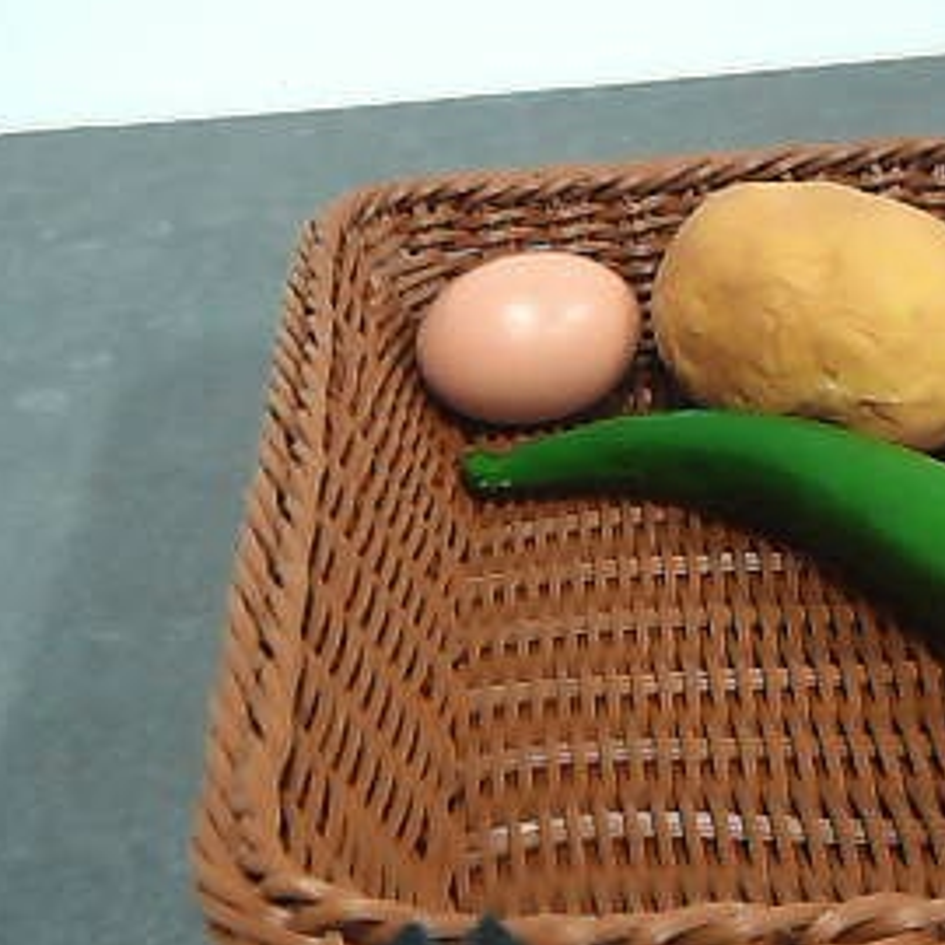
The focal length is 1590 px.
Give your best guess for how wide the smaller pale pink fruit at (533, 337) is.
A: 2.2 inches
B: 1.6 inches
A
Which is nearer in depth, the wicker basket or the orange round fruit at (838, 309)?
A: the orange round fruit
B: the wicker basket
B
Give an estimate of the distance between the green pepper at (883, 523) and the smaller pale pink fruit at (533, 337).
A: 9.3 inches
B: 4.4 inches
B
